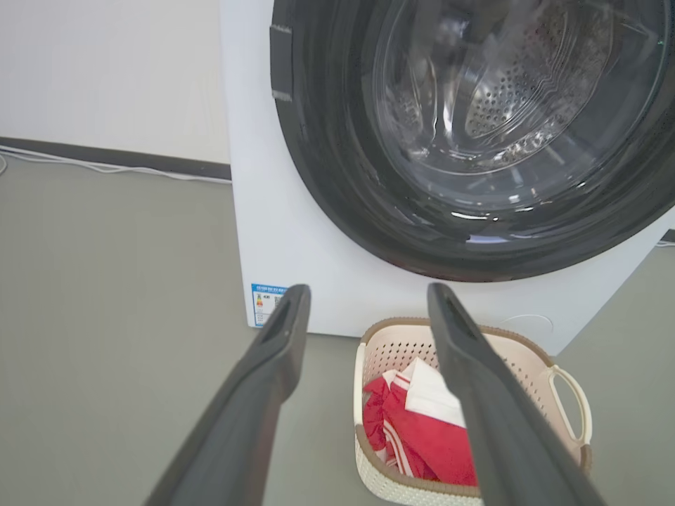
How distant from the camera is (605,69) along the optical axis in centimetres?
32.4

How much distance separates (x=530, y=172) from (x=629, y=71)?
0.461 ft

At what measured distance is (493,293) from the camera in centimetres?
52.0

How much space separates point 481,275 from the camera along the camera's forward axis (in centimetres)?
44.2

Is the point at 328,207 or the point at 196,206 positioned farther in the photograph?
the point at 196,206

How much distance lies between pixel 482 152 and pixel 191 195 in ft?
2.278

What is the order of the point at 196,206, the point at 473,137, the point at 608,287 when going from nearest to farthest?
1. the point at 473,137
2. the point at 608,287
3. the point at 196,206

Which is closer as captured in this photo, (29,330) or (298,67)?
(298,67)

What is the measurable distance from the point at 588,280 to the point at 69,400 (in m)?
0.787

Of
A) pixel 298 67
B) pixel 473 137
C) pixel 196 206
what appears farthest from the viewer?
pixel 196 206

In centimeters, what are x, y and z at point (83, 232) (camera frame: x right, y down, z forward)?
(-52.5, -4.2, 75.0)

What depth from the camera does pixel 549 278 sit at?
0.488 m

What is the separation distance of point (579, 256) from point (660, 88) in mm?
204

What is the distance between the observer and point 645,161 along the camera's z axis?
0.327 metres

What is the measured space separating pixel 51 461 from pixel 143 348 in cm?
17.6

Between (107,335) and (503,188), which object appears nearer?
(503,188)

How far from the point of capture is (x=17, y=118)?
2.806 feet

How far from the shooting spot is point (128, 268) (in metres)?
0.699

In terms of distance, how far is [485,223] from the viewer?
1.346 feet

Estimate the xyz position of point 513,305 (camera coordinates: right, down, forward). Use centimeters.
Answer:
(28.8, 8.6, 53.5)

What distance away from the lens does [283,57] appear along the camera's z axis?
302 millimetres

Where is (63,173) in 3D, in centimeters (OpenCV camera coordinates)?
(-65.8, -19.3, 86.6)

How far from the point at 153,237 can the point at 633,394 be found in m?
0.983
